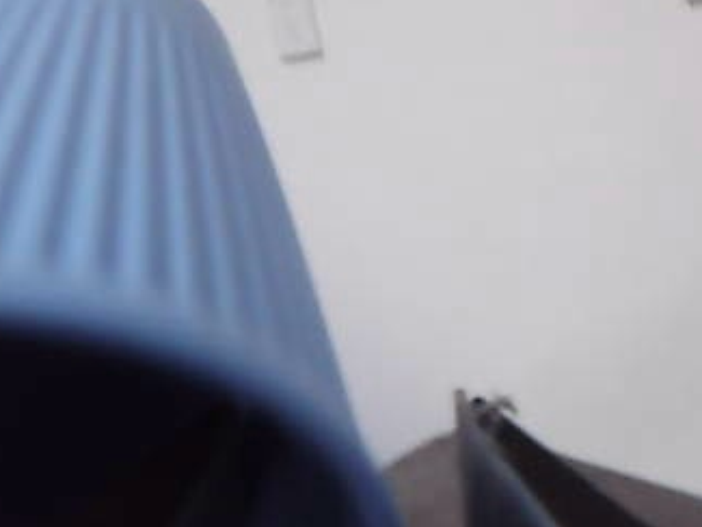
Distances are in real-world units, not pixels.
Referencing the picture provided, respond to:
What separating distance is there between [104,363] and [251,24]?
1012 millimetres

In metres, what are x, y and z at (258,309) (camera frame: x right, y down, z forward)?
(-0.009, 0.004, 0.090)

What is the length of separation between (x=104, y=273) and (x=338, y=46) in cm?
97.2

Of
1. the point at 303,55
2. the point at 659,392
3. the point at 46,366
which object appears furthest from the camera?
the point at 303,55

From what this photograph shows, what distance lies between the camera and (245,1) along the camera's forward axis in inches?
43.63

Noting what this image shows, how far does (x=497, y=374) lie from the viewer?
105.8 centimetres

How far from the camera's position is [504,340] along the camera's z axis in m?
1.030

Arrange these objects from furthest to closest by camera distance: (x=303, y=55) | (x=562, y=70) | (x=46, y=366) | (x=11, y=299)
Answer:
(x=303, y=55) → (x=562, y=70) → (x=46, y=366) → (x=11, y=299)

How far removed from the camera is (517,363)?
1.030 meters

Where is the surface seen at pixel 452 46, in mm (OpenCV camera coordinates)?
(97, -208, 922)

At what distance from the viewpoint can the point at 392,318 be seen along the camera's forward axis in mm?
1146

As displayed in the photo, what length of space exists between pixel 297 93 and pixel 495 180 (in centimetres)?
28.5

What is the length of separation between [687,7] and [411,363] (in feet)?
1.802

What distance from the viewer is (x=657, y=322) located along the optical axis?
0.878m

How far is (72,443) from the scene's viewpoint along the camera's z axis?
0.152 m

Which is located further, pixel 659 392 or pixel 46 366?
pixel 659 392

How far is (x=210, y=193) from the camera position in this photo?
10.1cm

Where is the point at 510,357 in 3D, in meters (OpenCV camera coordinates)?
(0.170, 0.100, 1.034)

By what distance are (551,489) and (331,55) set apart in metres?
0.968

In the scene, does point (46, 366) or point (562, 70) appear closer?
point (46, 366)

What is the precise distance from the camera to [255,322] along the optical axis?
88 millimetres

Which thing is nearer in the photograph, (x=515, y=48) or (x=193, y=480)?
(x=193, y=480)

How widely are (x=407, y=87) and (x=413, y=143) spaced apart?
6.0 cm
